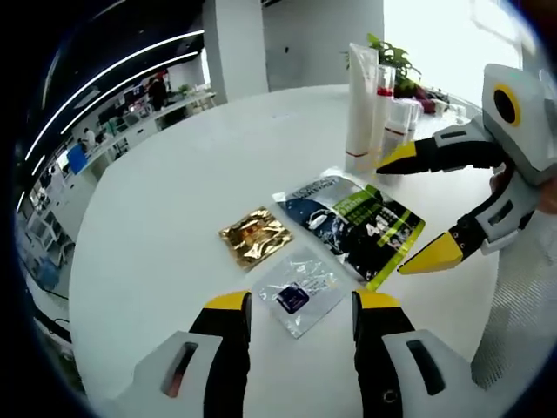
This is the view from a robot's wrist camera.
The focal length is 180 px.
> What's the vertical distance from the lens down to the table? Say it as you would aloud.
Fifteen centimetres.
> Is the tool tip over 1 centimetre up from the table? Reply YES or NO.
YES.
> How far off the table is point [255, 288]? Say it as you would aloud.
Zero centimetres.
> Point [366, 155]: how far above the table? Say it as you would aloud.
Three centimetres.
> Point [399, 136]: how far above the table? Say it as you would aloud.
Eight centimetres.
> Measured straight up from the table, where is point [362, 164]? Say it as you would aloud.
Two centimetres.
